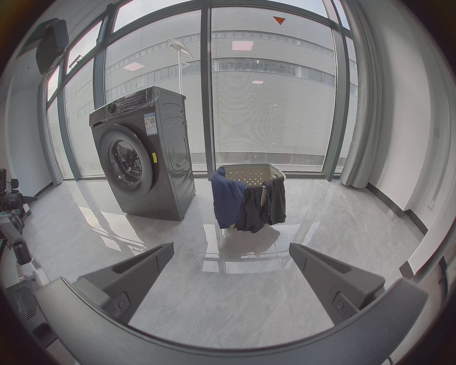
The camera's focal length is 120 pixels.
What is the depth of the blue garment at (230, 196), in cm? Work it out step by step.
Physical size ≈ 14.7 cm
Endpoints: (213, 198), (243, 195)
Size in pixels = √((243 − 213)² + (198 − 195)²) = 30 px
Distance = focal length × physical size ÷ size in pixels = 120 × 14.7 ÷ 30 = 58.8 cm
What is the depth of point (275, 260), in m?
0.57
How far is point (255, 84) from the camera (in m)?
1.01
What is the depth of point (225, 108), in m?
1.15
